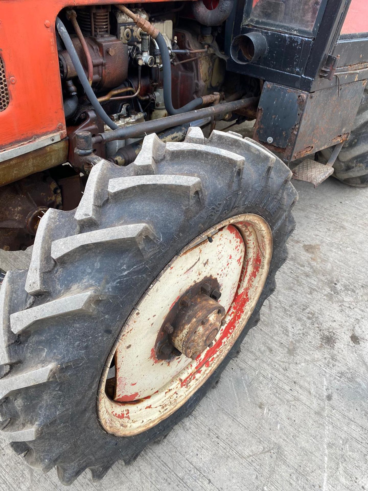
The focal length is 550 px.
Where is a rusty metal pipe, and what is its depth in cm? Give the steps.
Location: (172, 121)
Edge pixels: (92, 141), (258, 100)
Apparent span = sqrt((258 - 92)**2 + (141 - 100)**2) = 171 px
Real span ~ 52.9 cm
Depth = focal length * real span / apparent span = 550 * 52.9 / 171 = 170.1 cm
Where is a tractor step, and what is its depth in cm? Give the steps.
Location: (312, 171)
Edge pixels: (292, 171), (333, 172)
Apparent span = sqrt((333 - 292)**2 + (172 - 171)**2) = 41 px
Real span ~ 15.9 cm
Depth = focal length * real span / apparent span = 550 * 15.9 / 41 = 213.3 cm
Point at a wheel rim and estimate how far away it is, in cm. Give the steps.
Location: (185, 324)
Edge pixels: (109, 432), (262, 218)
Apparent span = sqrt((262 - 109)**2 + (432 - 218)**2) = 263 px
Real span ~ 71.7 cm
Depth = focal length * real span / apparent span = 550 * 71.7 / 263 = 149.9 cm
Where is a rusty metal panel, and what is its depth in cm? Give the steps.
Location: (278, 115)
Edge pixels: (269, 147), (285, 87)
Apparent span = sqrt((285 - 269)**2 + (147 - 87)**2) = 62 px
Real span ~ 20.6 cm
Depth = focal length * real span / apparent span = 550 * 20.6 / 62 = 182.7 cm
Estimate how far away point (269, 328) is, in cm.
189.5
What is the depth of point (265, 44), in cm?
172.1
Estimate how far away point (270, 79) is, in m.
1.779
